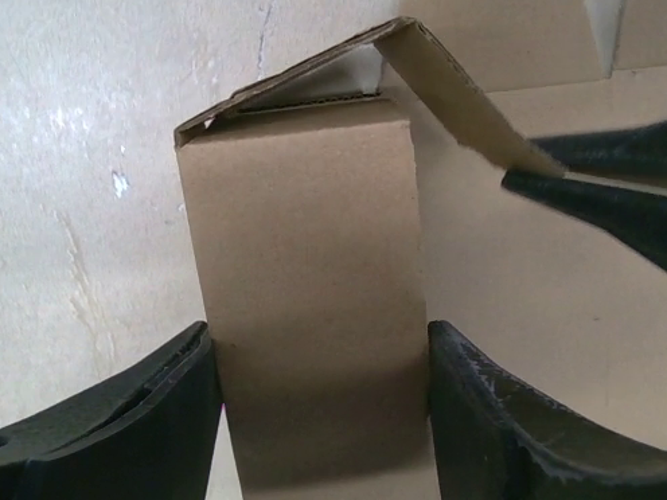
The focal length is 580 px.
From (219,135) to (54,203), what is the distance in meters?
0.11

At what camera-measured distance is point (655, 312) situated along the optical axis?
246mm

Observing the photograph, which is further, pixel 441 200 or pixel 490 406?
pixel 441 200

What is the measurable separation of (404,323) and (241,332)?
0.04 metres

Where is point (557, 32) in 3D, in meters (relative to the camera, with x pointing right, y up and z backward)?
(0.084, 0.081, -0.210)

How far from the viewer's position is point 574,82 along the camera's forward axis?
8.48 inches

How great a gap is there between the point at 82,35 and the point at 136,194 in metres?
0.06

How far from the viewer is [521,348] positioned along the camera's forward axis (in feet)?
0.80

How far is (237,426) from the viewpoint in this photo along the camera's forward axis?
137mm

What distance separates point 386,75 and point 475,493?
0.486 feet

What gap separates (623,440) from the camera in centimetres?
7.5

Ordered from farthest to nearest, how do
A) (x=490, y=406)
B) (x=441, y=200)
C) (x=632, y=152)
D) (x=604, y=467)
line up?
(x=441, y=200), (x=632, y=152), (x=490, y=406), (x=604, y=467)

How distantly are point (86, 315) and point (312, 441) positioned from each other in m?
0.12

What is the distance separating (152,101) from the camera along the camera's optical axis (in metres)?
0.20

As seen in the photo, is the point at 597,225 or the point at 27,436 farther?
the point at 597,225

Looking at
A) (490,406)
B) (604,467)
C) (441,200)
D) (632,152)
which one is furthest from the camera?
(441,200)

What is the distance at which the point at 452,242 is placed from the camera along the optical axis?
22.8cm

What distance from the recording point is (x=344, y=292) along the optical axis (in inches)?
5.07

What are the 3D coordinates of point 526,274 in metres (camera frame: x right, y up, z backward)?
(0.079, -0.010, -0.235)

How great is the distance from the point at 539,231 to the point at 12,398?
216 millimetres

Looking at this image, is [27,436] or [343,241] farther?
[343,241]

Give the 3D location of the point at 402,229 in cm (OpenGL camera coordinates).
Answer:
(1.5, 0.5, -12.5)

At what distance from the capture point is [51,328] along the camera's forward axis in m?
0.22
